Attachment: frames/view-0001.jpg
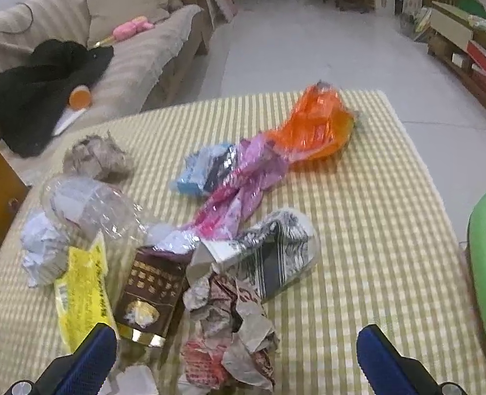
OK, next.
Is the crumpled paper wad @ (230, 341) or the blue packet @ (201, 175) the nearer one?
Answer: crumpled paper wad
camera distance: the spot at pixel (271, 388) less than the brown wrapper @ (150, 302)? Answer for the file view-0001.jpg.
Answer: yes
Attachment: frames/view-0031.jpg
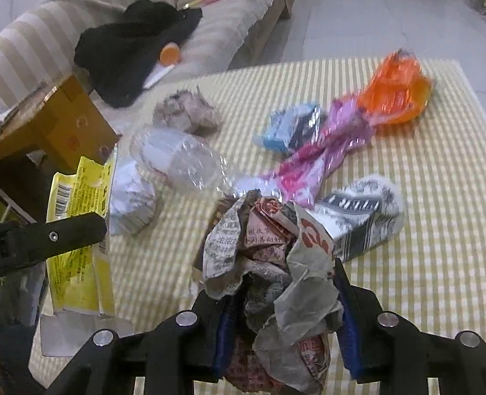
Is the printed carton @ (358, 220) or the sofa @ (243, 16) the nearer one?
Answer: printed carton
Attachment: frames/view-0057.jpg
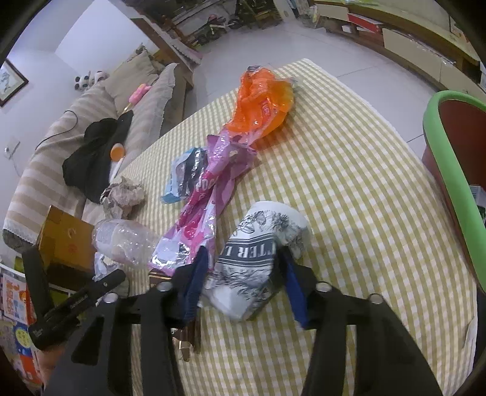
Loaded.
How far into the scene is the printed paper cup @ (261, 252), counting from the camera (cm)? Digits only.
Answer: 9.3
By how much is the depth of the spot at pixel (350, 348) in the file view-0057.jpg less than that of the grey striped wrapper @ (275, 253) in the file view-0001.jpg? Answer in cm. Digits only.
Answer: 11.8
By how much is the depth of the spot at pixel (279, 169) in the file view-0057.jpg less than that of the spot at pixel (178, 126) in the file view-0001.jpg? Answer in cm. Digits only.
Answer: 22.7
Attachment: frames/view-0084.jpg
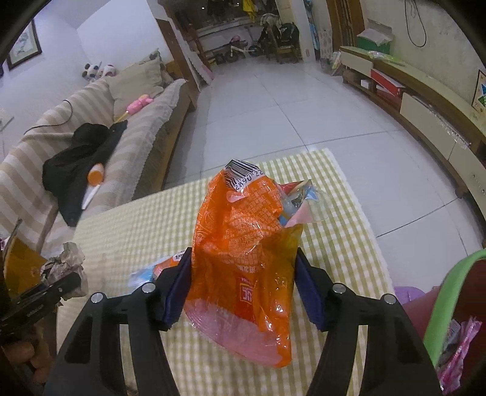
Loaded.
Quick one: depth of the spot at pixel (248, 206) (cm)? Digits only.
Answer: 10.0
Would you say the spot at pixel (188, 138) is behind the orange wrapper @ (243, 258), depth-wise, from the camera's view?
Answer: yes
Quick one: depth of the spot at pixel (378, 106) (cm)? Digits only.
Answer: 101.9
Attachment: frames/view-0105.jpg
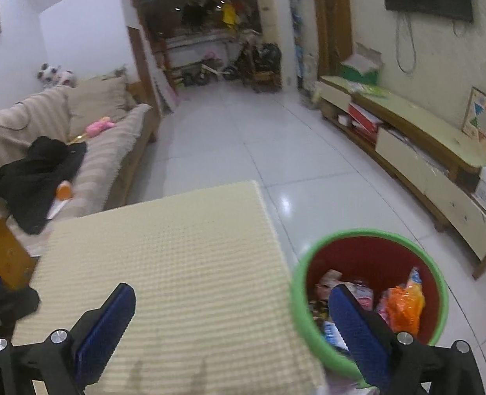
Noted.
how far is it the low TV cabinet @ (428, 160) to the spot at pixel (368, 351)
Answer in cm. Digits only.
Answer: 126.7
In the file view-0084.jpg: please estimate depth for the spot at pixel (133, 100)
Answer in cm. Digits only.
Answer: 105.9
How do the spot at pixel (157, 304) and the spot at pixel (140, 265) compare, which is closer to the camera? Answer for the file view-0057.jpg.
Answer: spot at pixel (157, 304)
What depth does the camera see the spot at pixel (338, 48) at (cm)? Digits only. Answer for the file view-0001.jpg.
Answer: 171.0
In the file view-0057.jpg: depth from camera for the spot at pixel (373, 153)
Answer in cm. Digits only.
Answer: 13.8
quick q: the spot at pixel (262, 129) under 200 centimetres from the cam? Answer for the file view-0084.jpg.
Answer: yes
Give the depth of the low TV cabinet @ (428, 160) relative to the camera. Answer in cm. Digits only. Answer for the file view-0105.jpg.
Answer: 93.9
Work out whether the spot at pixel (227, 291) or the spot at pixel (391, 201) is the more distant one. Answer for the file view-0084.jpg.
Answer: spot at pixel (391, 201)
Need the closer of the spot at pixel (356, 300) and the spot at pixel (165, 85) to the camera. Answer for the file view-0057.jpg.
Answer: spot at pixel (356, 300)
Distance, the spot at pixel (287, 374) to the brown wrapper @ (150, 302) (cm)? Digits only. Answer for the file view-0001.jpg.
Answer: 11.1
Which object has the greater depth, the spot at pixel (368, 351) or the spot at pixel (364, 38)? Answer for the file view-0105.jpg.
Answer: spot at pixel (364, 38)
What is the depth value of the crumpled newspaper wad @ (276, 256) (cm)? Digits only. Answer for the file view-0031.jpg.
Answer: 8.9
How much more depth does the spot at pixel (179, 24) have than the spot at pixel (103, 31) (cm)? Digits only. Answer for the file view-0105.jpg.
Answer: 202.7
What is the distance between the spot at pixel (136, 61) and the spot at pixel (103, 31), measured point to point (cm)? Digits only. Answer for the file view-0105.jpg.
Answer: 44.5
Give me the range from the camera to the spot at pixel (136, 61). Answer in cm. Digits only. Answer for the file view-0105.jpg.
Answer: 170.6
